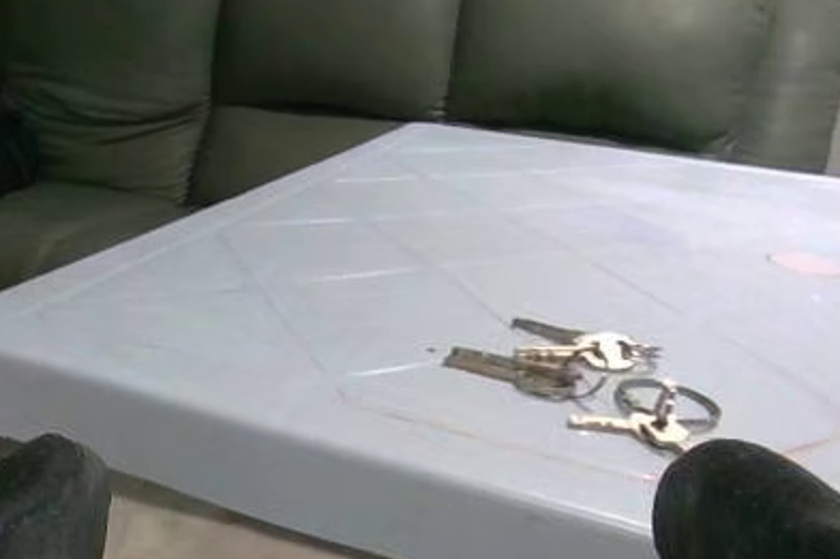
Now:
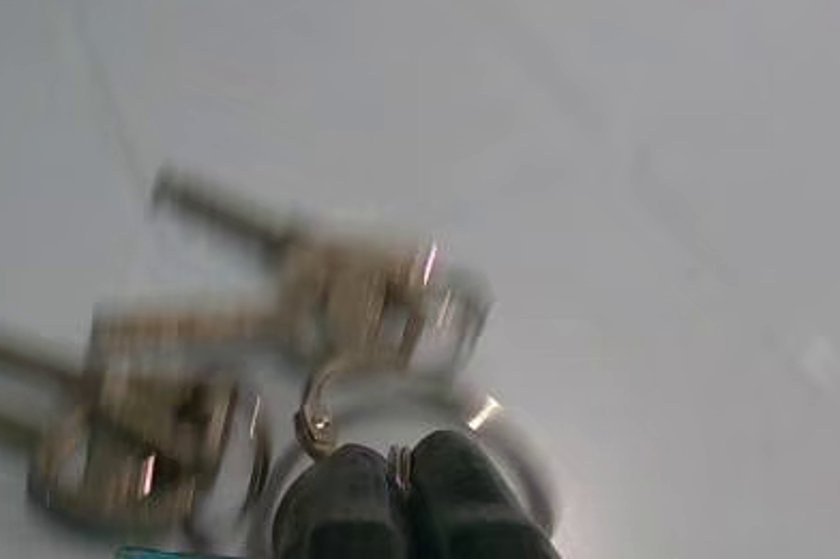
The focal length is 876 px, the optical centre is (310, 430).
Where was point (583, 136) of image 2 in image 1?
[673, 320]
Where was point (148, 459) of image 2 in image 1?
[542, 389]
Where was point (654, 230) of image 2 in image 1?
[711, 345]
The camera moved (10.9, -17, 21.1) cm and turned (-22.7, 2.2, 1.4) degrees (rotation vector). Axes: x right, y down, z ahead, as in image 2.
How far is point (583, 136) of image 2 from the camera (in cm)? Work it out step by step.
Same point in image 1: (673, 320)
Lens distortion: small
With the camera's turn undone = (673, 320) rotated by (22.7, -2.2, -1.4) degrees = (675, -78)
Shift in y = -78 - 136 = -214 px
Pixels from centre = -78 - 430 = -508 px
Depth = (focal length * move down - pixels from centre * move ahead) / shift = (876 * (-17) - (-508) * 21.1) / (-214) = (-14892 - (-10718.8)) / (-214) = -4173.2 / (-214) = 19.5 cm
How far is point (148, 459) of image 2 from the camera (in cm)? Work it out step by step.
Same point in image 1: (542, 389)
Lens distortion: small
With the camera's turn undone = (542, 389) rotated by (22.7, -2.2, -1.4) degrees = (523, 11)
Shift in y = 11 - 459 = -448 px
Pixels from centre = 11 - 430 = -419 px
Depth = (focal length * move down - pixels from centre * move ahead) / shift = (876 * (-17) - (-419) * 21.1) / (-448) = (-14892 - (-8840.9)) / (-448) = -6051.1 / (-448) = 13.5 cm
